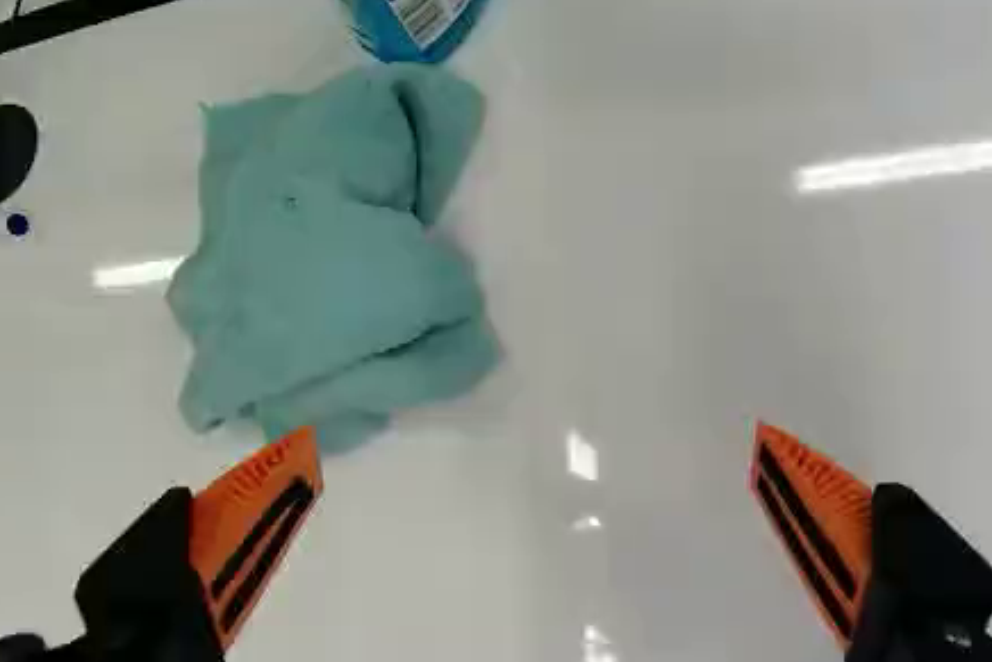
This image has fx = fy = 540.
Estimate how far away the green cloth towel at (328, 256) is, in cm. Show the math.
Physical size ≈ 21.2 cm
Opposite edges: (318, 89), (341, 450)
Size in pixels = √((341 − 318)² + (450 − 89)²) = 362 px
Depth = focal length × physical size / size in pixels = 540 × 21.2 / 362 = 31.6 cm
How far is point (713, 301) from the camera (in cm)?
30.1
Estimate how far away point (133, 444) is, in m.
0.357
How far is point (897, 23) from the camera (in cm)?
30.8
